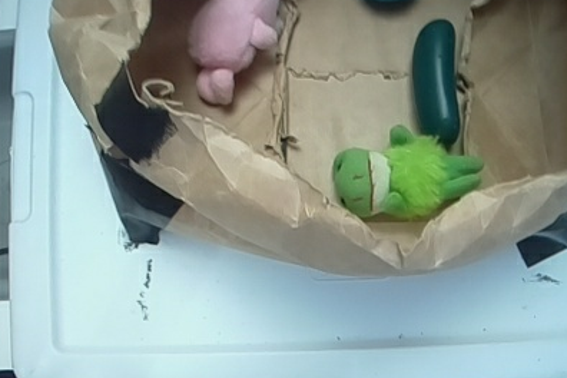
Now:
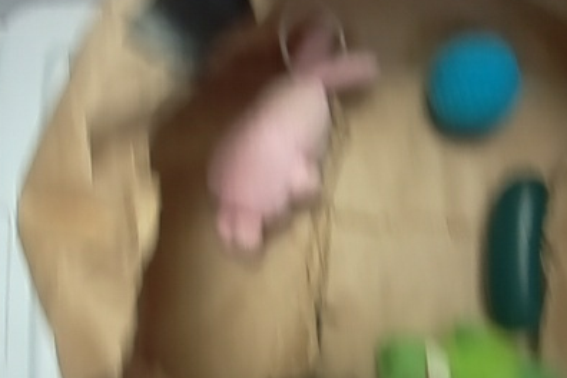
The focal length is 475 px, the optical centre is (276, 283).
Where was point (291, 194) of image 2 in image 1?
[253, 45]
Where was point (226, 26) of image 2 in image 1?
out of view
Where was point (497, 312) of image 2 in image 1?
[425, 128]
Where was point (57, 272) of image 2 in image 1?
[82, 33]
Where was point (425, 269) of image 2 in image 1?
[367, 109]
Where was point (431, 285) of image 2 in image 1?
[373, 120]
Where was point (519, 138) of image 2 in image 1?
[433, 7]
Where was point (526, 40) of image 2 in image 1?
out of view
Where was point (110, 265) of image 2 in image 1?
[118, 29]
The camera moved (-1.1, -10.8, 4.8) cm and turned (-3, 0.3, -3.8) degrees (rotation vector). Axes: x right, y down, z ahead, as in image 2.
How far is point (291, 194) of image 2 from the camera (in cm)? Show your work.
Match in image 1: (253, 45)
Lens distortion: small
With the camera's turn undone = (253, 45) rotated by (3, -0.3, 3.8) degrees = (267, 12)
Shift in y = 12 − 194 = -182 px
Pixels from centre = 12 − 283 = -271 px
Depth = (focal length × move down − pixels from centre × move ahead) ÷ shift = (475 × (-10.8) − (-271) × 4.8) ÷ (-182) = (-5130 − (-1300.8)) ÷ (-182) = -3829.2 ÷ (-182) = 21.0 cm
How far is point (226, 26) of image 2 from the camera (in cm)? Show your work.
Match in image 1: out of view, so can't triangulate
Depth by eye ≈ 13.9 cm
